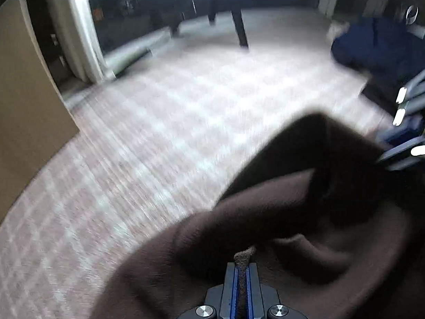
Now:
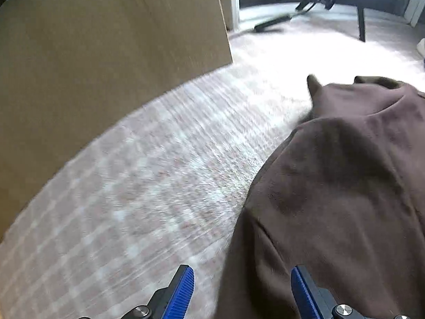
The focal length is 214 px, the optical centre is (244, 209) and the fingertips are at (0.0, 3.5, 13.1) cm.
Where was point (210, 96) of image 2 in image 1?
[56, 182]
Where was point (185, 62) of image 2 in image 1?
[38, 146]
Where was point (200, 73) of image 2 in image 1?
[53, 152]
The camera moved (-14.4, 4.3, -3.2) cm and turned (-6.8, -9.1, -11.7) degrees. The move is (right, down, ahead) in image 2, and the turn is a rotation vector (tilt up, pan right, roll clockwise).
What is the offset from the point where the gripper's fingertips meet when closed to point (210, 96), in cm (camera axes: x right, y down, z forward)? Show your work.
Same point in image 1: (56, 182)
Lens distortion: too large to triangulate
Depth ≈ 24.2 cm
Right of the camera ≈ -4.3 cm
Down from the camera ≈ -14.2 cm
From the fingertips = (right, down, depth) - fingertips = (-4.3, -14.2, 24.2) - (0.0, 3.5, 13.1) = (-4.3, -17.7, 11.1) cm
Would the fingertips close on that exact spot? no
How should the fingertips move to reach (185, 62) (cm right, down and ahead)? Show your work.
Same point in image 1: (38, 146)
Lens distortion: too large to triangulate
Depth ≈ 21.0 cm
Right of the camera ≈ -7.2 cm
Down from the camera ≈ -18.0 cm
From the fingertips = (right, down, depth) - fingertips = (-7.2, -18.0, 21.0) - (0.0, 3.5, 13.1) = (-7.2, -21.5, 7.9) cm
Would the fingertips close on that exact spot? no
